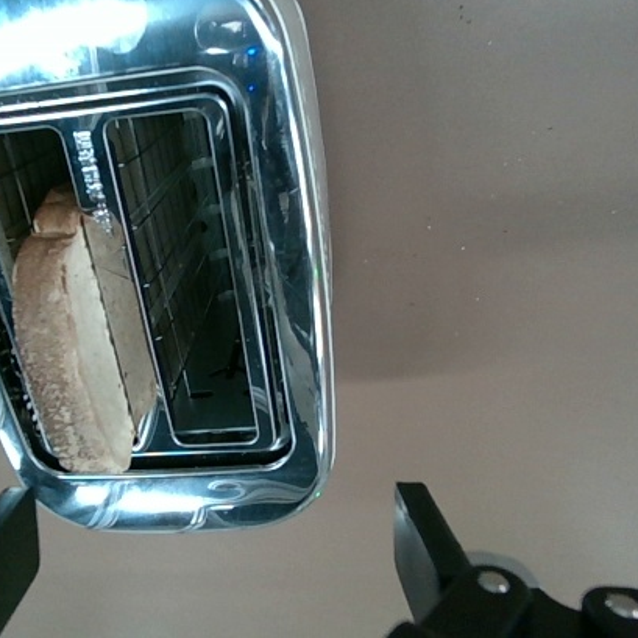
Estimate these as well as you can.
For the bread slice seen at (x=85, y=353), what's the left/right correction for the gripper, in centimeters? left by 4.8 centimeters
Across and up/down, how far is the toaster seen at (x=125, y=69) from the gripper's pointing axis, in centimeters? left by 3.2 centimeters; up by 12.4 centimeters
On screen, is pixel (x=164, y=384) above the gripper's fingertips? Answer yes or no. yes
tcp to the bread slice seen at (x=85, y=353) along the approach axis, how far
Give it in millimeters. roughly 42 millimeters
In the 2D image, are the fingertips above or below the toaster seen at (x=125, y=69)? below
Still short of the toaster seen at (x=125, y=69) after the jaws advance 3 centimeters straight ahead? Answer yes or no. yes
